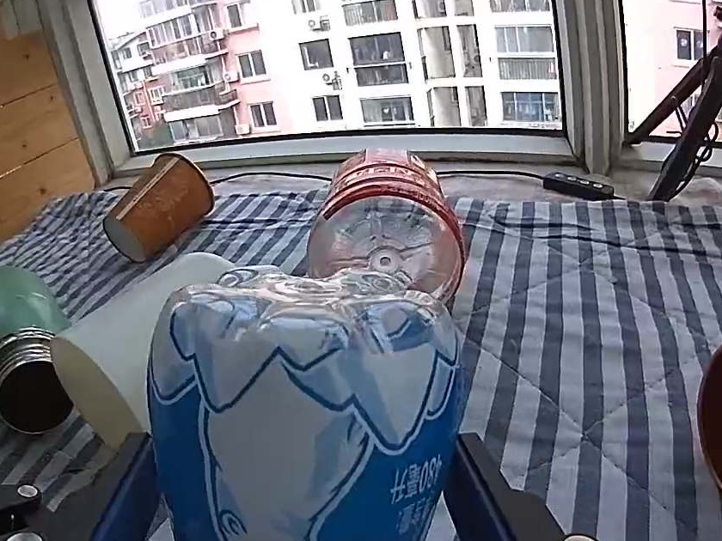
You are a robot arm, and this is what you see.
> The brown cup at (170,193) is not as close as the tripod at (715,73) to which side edge of the photo, left or right?
A: left
B: right
B
> Suppose a toss meant for the tripod at (715,73) hit the brown cup at (170,193) instead. Did it go wide to the left or right of the target, as seen by the camera?
A: left
B: right
A
> If the picture were mirrored top-to-bottom, would the tripod at (715,73) then sit nearer the bottom edge than the brown cup at (170,193)?
A: no
B: yes
B
